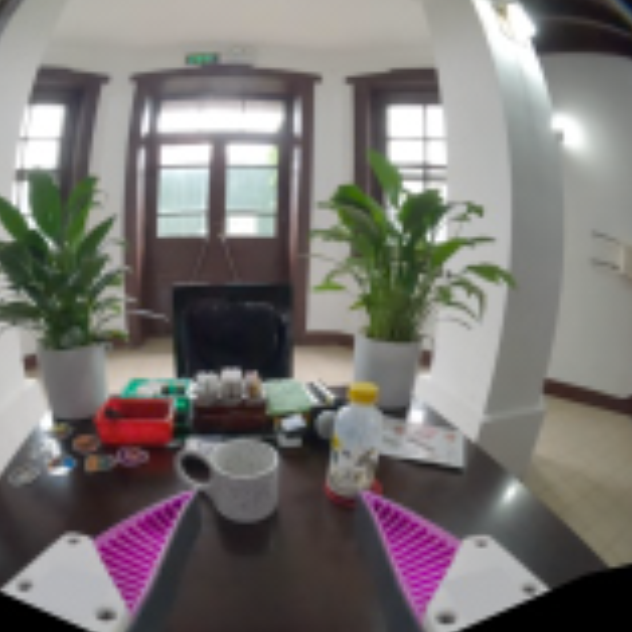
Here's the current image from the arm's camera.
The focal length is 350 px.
**Depth comparison between pixel (404,299) and pixel (263,195): which is farther?**
pixel (263,195)

**What's the depth to pixel (150,424) (mm)? A rough figure will do. Leave out the unit.**
530

**Which one is more distant from the lens: pixel (138,243) or pixel (219,388)?**
pixel (138,243)

**Which one is less deep in the scene, pixel (82,187) or pixel (408,150)?**
pixel (82,187)

**distance pixel (82,187) and pixel (138,243)
Report lengths in mm. A rough figure will do. Leave out the unit.**
3059

